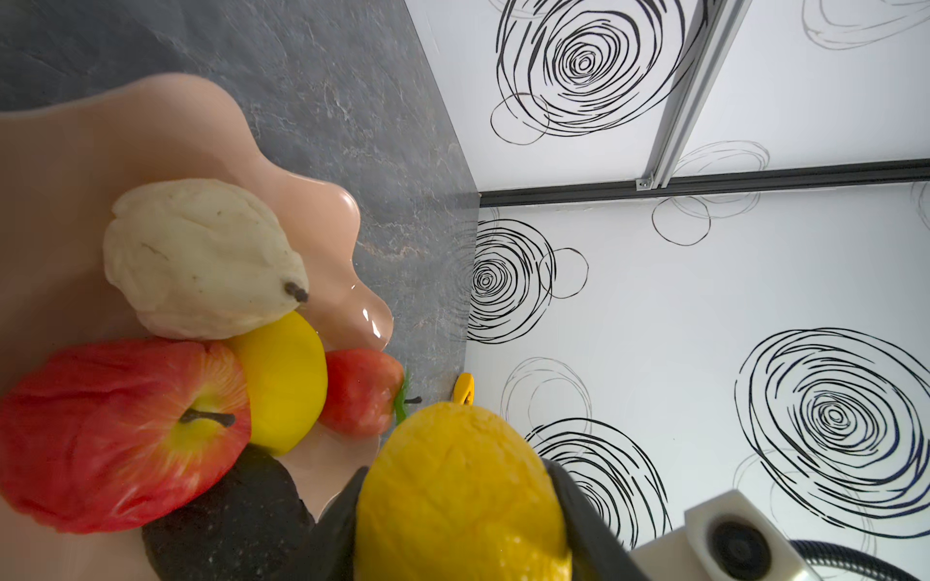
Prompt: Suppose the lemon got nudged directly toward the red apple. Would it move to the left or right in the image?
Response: left

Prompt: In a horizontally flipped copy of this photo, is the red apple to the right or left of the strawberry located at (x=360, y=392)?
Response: right

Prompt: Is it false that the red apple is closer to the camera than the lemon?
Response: no

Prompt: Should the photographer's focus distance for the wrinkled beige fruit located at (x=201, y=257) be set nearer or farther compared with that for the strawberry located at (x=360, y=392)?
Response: nearer

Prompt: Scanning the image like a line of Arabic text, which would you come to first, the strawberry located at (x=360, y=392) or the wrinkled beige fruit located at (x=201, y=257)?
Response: the strawberry

